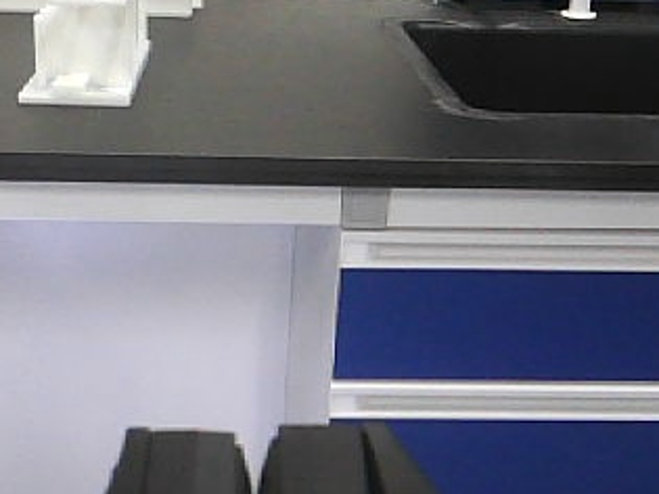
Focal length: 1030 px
> Depth of the surface at <26, 367> minus depth of the surface at <306, 434>?
Options: 68 centimeters | 113 centimeters | 312 centimeters | 187 centimeters
113 centimeters
> Please estimate how far the surface at <19, 306> lies from the surface at <532, 459>.
Options: 21 centimeters | 61 centimeters | 30 centimeters | 43 centimeters
61 centimeters
> Measure the surface at <306, 434> to the surface at <241, 268>, straight line.
Options: 221 centimeters | 56 centimeters | 111 centimeters
111 centimeters
> Depth to the surface at <413, 398>, please.
Options: 179 centimeters | 92 centimeters | 47 centimeters
92 centimeters
> Say which is more distant from the camera: the surface at <19, 306> or the surface at <605, 172>.
Options: the surface at <19, 306> | the surface at <605, 172>
the surface at <19, 306>
